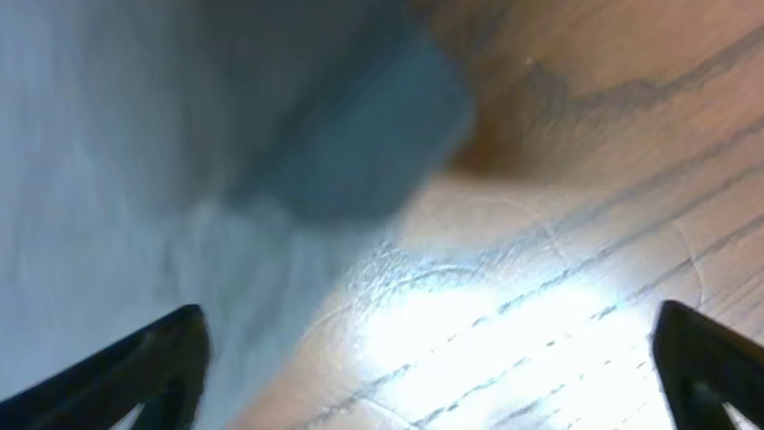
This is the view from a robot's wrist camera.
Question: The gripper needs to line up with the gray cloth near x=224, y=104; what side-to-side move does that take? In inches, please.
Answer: 2.6 left

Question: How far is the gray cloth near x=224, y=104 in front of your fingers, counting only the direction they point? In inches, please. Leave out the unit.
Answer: 2.8

